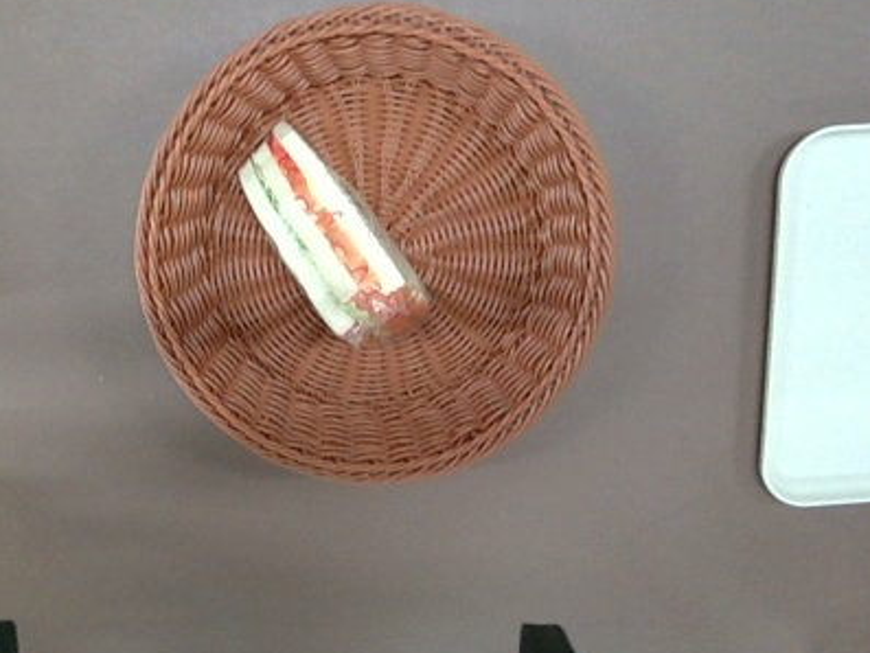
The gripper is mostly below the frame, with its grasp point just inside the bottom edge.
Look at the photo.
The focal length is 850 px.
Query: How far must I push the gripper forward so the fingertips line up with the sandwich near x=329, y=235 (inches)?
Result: 12.8in
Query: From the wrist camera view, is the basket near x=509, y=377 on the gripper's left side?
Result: No
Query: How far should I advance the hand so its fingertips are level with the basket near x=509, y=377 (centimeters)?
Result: 39.7cm
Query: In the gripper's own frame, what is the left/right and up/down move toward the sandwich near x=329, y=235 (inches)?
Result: Right 0.3in, then up 2.8in
